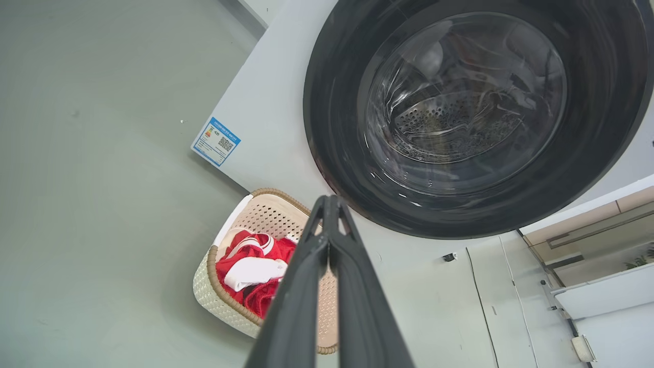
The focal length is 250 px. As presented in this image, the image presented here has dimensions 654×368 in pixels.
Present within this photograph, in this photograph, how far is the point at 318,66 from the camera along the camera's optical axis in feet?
1.21

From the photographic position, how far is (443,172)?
49.8 cm

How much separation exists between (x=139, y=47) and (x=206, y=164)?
1.158ft

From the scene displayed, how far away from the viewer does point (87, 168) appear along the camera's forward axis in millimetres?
408

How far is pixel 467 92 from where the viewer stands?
0.40 meters

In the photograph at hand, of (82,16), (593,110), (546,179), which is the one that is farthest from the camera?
(82,16)

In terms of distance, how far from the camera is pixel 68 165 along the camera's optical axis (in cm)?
38.9

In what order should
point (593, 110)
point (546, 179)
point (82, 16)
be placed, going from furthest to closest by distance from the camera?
point (82, 16) > point (546, 179) > point (593, 110)

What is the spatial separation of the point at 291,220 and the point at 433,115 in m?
0.35

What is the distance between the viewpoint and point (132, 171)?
46.1 cm

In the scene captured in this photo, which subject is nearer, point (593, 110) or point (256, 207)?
point (593, 110)

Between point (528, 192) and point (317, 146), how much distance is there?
386 millimetres

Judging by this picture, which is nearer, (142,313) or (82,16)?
(142,313)

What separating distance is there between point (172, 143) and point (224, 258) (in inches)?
11.79

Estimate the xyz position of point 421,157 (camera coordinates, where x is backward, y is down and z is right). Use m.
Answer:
(-0.491, -0.077, 0.187)

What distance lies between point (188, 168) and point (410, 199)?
0.49 m

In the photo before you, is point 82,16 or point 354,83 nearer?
point 354,83

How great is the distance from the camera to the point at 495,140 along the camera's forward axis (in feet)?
1.42

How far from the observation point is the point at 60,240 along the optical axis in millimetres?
343

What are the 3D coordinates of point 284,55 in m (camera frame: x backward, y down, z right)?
(-0.391, -0.224, -0.069)

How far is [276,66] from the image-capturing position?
0.40m

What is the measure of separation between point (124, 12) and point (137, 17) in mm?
31

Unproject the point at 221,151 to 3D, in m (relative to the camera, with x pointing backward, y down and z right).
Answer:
(-0.534, -0.097, -0.230)
